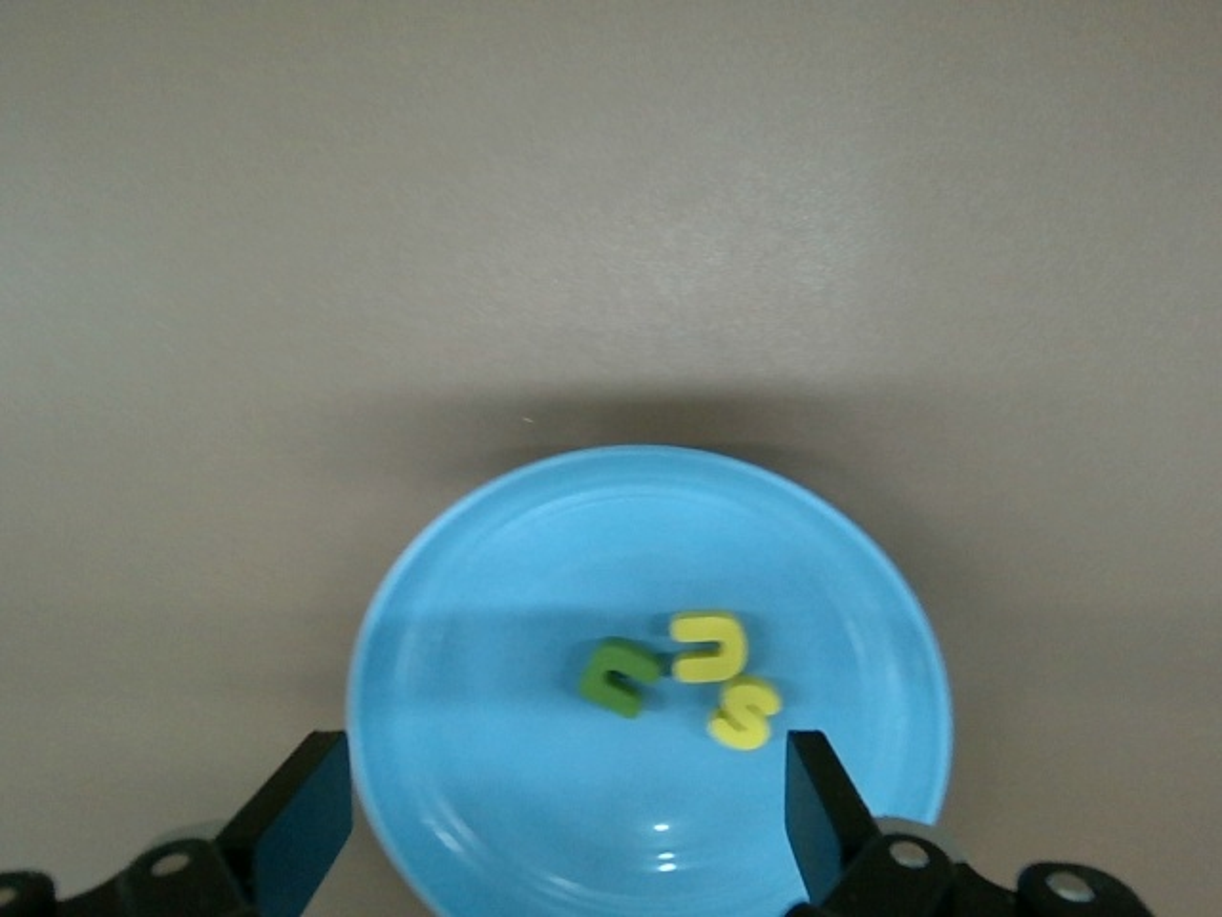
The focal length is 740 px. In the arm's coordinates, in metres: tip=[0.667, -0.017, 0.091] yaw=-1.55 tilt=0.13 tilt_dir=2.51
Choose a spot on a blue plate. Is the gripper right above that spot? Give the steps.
Blue plate: at (478, 765)
Going straight down, the gripper lands at: (607, 599)
Gap right in the picture ≈ -0.047 m
Gap up in the picture ≈ -0.062 m
Picture right, in the arm's axes = (cos(yaw), sin(yaw)) = (cos(-1.55), sin(-1.55)) = (0.021, -1.000)
Picture up, in the arm's axes = (-sin(yaw), cos(yaw)) = (1.000, 0.021)
Move = gap right · picture right + gap up · picture up = -0.047 · (0.021, -1.000) + (-0.062) · (1.000, 0.021) = (-0.063, 0.046) m
Goal = tip + move = (0.667, -0.017) + (-0.063, 0.046) = (0.604, 0.029) m
Distance to move = √((-0.063)² + 0.046²) = 0.078 m
Lined up (within 0.02 m)? 0.078 ≥ 0.02, so no
